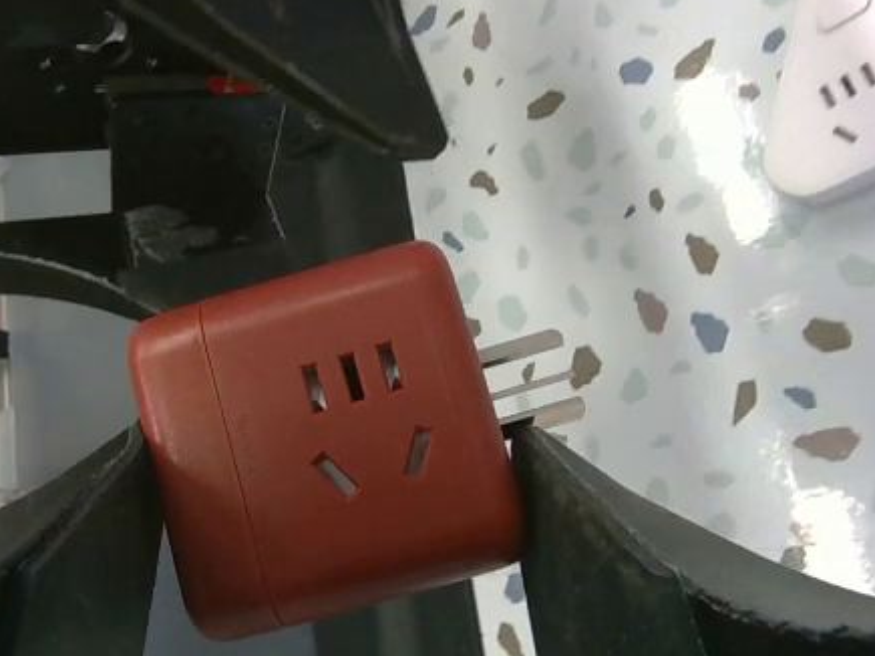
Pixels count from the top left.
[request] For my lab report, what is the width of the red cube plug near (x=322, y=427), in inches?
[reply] about 2.2 in
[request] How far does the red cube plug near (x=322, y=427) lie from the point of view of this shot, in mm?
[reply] about 127 mm
